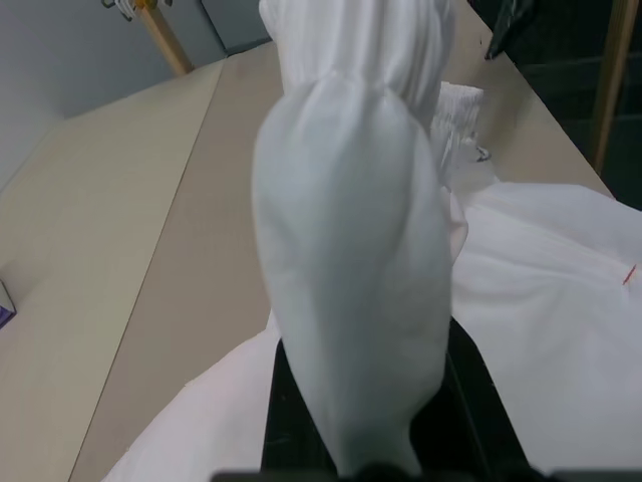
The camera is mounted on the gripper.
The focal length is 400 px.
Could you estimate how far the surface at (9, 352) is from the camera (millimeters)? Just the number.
346
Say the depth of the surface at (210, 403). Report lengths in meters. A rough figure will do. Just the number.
0.22
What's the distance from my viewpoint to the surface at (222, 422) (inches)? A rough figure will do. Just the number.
8
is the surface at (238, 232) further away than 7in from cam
yes
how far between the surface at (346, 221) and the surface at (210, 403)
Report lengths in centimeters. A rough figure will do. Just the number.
19
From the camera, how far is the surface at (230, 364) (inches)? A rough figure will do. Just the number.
9
